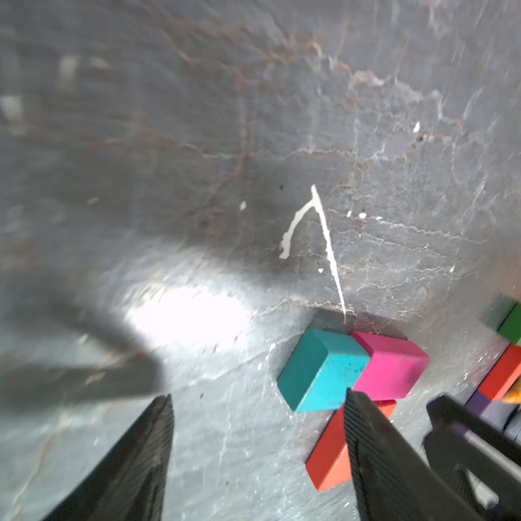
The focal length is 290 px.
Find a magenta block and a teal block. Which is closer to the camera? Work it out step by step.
Magenta block: pixel (395, 367), depth ≈ 14.3 cm
Teal block: pixel (328, 361), depth ≈ 11.2 cm
Depths: 11.2 < 14.3
Closer to the camera: teal block
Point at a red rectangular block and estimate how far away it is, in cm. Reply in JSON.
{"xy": [517, 357], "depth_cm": 27.5}
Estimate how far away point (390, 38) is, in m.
0.08
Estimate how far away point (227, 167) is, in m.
0.08
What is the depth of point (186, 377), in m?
0.10
